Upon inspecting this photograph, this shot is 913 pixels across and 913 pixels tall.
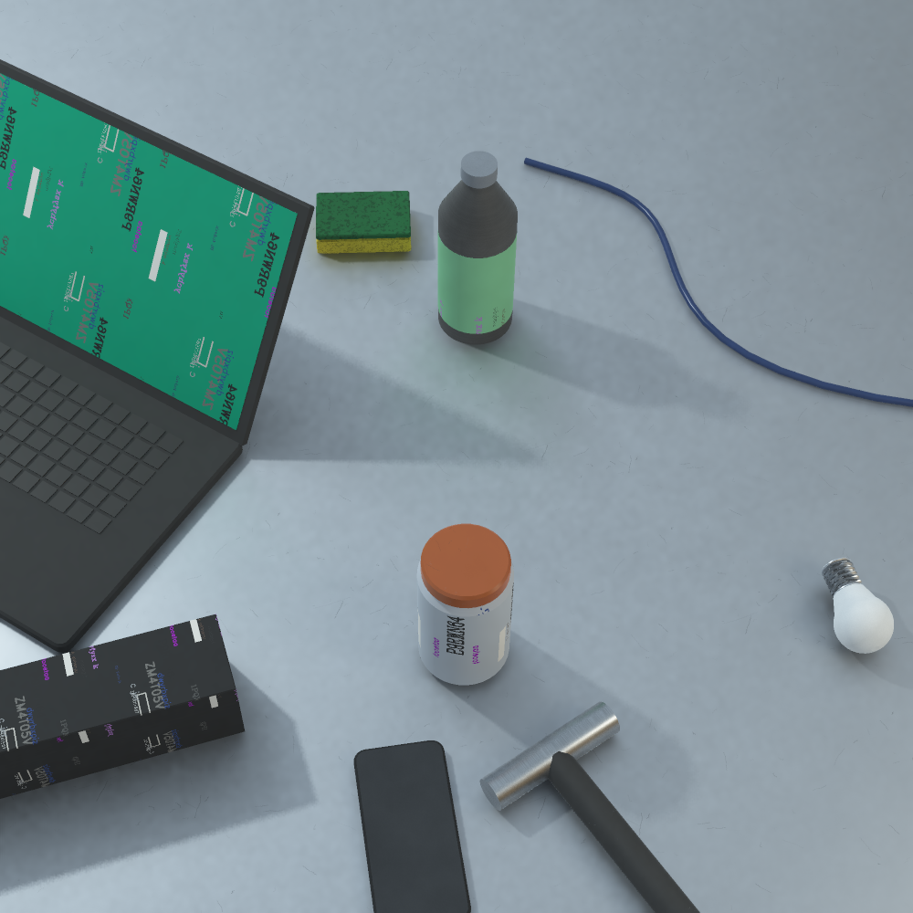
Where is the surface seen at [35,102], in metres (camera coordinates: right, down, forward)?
(-0.356, -0.299, 1.395)

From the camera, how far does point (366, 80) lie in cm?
167.5

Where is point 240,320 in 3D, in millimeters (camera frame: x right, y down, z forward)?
(-178, -112, 1357)

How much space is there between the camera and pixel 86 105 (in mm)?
1373

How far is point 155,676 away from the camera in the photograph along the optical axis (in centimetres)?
119.5

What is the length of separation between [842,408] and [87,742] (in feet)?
2.280

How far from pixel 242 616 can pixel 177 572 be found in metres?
0.068

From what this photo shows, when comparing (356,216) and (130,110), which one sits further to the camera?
(130,110)

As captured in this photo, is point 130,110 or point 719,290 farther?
point 130,110

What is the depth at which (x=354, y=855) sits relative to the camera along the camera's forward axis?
3.896 ft

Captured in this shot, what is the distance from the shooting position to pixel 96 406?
4.624ft

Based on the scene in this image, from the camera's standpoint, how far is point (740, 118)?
5.404 ft

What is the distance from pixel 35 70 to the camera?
1679 millimetres

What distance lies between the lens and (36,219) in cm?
142.5

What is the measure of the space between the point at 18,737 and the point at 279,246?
0.434 m

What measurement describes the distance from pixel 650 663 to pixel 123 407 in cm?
49.7

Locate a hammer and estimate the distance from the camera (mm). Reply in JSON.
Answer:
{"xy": [588, 802], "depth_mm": 1187}

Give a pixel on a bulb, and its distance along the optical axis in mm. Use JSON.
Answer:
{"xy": [856, 609], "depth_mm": 1262}

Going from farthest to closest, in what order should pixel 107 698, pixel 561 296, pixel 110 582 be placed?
1. pixel 561 296
2. pixel 110 582
3. pixel 107 698
